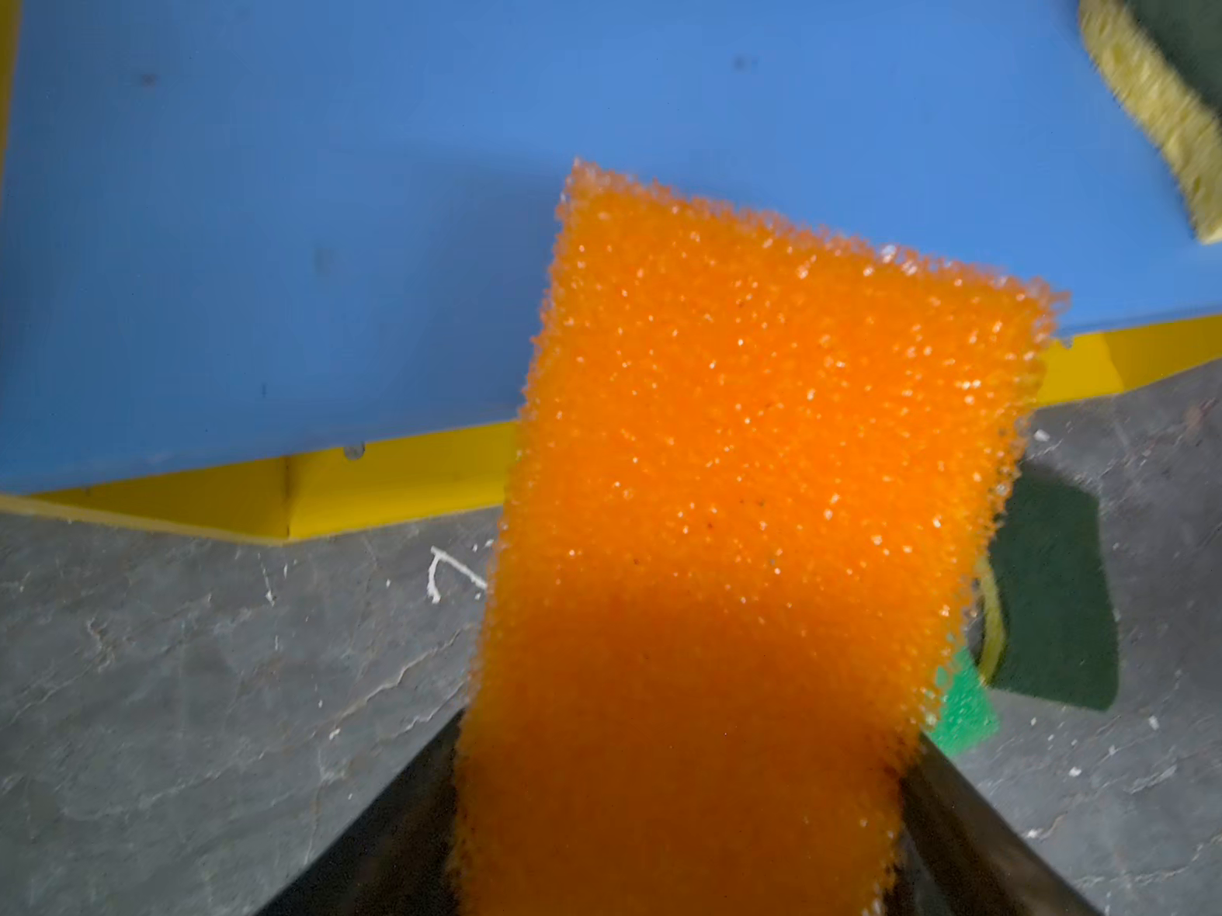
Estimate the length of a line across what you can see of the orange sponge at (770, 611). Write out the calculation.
Physical size ~ 6.7 cm
Opposite edges: (499, 540), (949, 658)
Apparent size = sqrt((949 - 499)**2 + (658 - 540)**2) = 465 px
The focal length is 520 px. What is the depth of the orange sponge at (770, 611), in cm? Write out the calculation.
Depth = focal length * physical size / apparent size = 520 * 6.7 / 465 = 7.5 cm
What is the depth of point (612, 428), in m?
0.073
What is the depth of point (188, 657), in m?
0.242
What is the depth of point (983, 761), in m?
0.277
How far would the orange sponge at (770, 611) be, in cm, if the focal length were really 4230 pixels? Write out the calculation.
Depth = focal length * physical size / apparent size = 4230 * 6.7 / 465 = 60.9 cm
